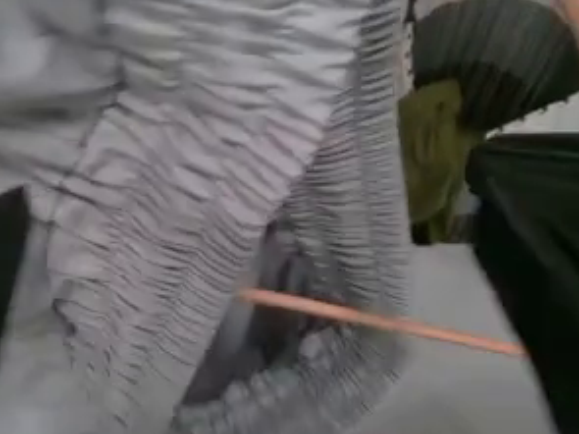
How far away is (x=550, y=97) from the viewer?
1.257 metres

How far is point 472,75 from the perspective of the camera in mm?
1390

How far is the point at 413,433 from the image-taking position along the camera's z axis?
1135 millimetres

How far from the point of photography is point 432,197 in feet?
3.127

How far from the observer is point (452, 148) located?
0.901 metres

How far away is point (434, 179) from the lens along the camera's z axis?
0.932 metres

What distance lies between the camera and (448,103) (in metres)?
0.896

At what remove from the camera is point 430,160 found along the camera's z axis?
35.92 inches

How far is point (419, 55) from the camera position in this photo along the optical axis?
130.0 cm
